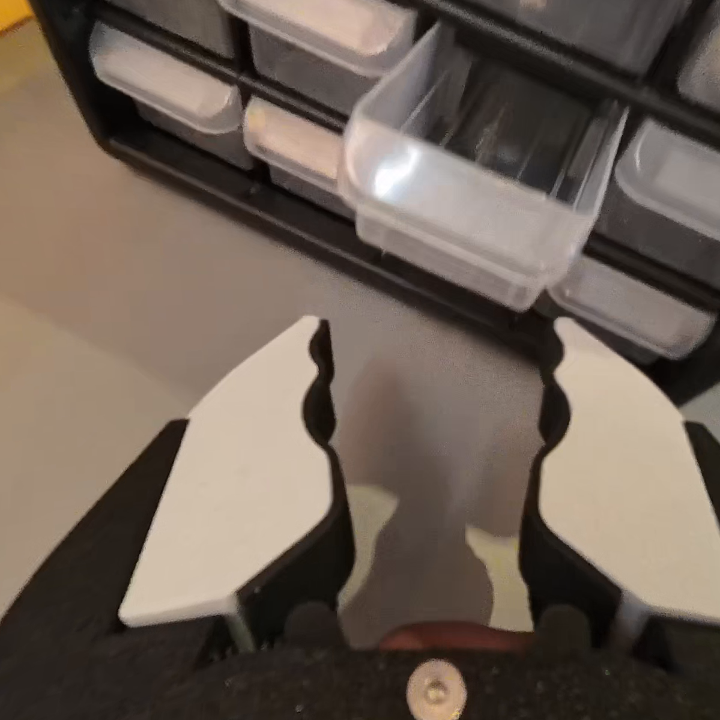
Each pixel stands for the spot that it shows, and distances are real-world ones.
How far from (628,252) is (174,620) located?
150 millimetres

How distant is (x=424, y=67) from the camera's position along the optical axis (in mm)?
123

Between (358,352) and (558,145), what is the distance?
10.5 cm

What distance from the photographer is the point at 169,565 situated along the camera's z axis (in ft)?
0.231

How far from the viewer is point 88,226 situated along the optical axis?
0.220 meters

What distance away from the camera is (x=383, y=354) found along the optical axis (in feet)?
0.646

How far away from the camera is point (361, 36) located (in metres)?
0.127

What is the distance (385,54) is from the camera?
127 millimetres

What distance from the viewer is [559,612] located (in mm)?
56

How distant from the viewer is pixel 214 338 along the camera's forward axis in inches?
7.78

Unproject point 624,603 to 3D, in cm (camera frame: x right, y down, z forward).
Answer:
(3.4, 3.1, 5.7)

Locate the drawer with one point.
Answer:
[464,193]

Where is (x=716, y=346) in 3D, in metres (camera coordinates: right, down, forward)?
(0.116, -0.004, 0.138)
